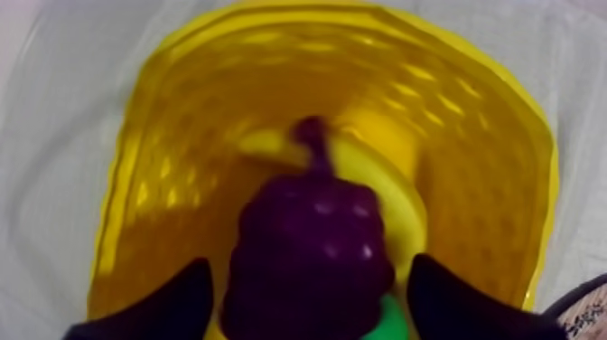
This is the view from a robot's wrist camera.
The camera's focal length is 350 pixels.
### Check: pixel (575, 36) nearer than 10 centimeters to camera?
No.

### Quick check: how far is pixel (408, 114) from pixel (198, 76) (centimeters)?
12.6 centimeters

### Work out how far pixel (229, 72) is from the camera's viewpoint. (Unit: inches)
It's roughly 7.3 inches from the lens.

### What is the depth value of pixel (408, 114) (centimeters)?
About 20.8 centimeters.

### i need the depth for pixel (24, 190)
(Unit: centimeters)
Approximately 27.3 centimeters.

